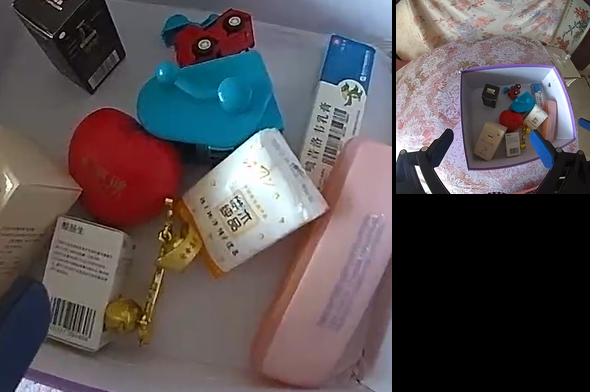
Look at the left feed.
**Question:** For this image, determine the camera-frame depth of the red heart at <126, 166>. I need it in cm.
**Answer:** 23.4

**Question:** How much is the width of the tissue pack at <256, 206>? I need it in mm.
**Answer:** 67

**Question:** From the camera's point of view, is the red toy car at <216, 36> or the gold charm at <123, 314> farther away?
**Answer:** red toy car

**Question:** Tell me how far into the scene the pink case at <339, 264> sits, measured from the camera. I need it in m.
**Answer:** 0.226

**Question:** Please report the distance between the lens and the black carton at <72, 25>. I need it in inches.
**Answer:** 8.7

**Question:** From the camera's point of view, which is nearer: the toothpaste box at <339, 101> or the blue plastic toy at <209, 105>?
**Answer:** blue plastic toy

